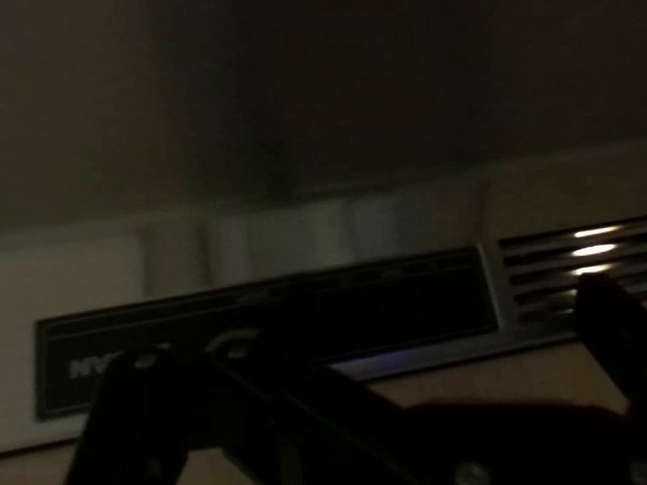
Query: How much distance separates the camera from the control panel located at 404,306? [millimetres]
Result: 164 mm
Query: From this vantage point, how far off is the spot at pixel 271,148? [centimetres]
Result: 15.6 cm
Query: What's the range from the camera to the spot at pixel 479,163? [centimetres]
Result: 17.6 cm
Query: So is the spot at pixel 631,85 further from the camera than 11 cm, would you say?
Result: yes
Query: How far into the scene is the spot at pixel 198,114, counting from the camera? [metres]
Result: 0.141 m
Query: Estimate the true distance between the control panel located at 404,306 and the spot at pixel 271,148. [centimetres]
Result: 6.7 cm
